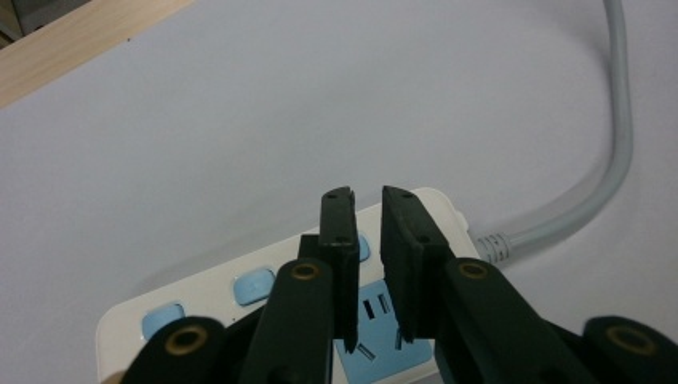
which one is more distant the point at <536, 300> or the small rectangular power strip at pixel <370, 335>
(a) the small rectangular power strip at pixel <370, 335>
(b) the point at <536, 300>

b

which one is more distant the point at <79, 92> or the point at <600, 181>
(a) the point at <79, 92>
(b) the point at <600, 181>

a

which one is more distant the point at <613, 144> or the point at <414, 37>
(a) the point at <414, 37>
(b) the point at <613, 144>

a

How far from the camera would you say the point at <167, 221> is?
(a) 198 millimetres
(b) 340 millimetres

a

